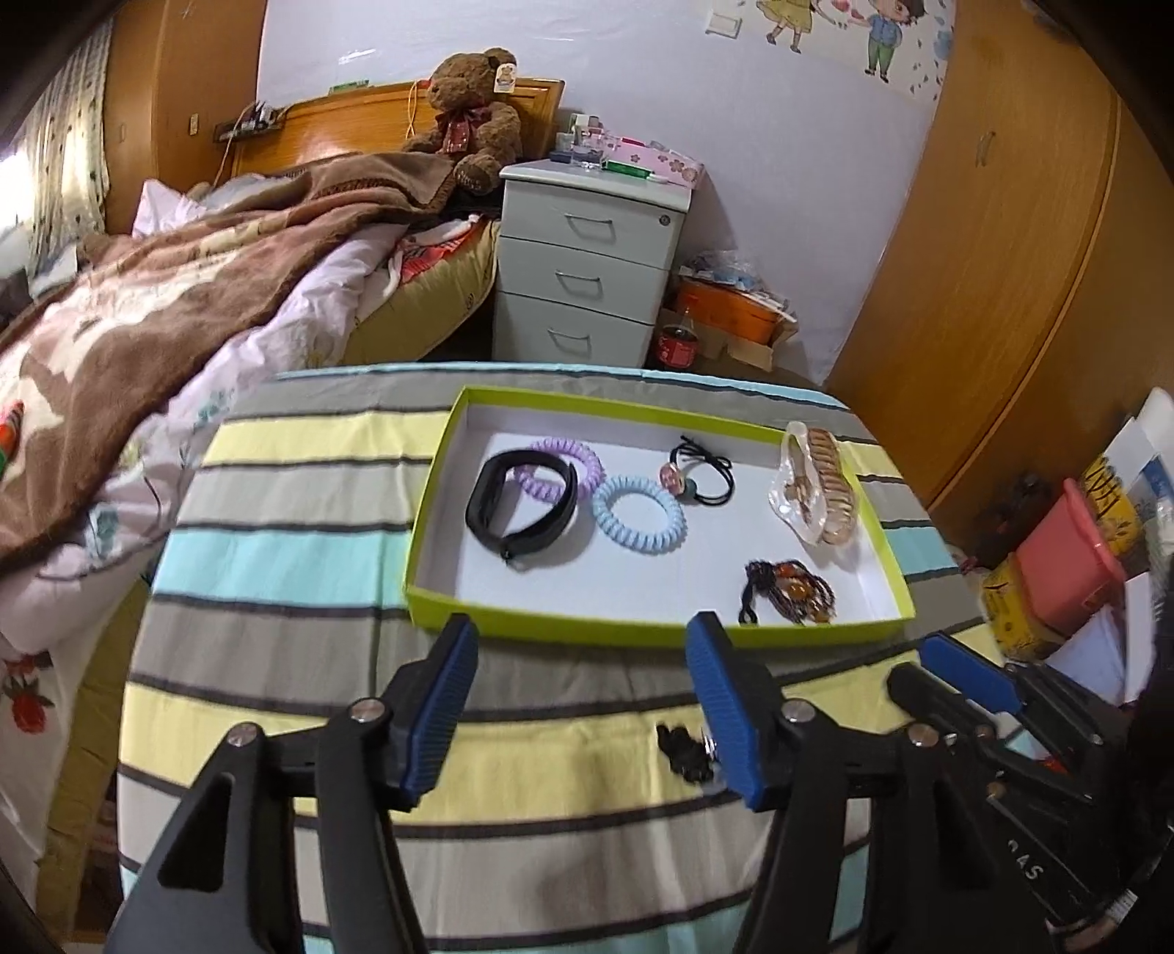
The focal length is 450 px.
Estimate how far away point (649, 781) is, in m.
0.167
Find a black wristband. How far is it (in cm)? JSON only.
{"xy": [544, 531], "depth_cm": 21.8}
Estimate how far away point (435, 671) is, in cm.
9.0
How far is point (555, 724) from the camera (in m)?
0.179
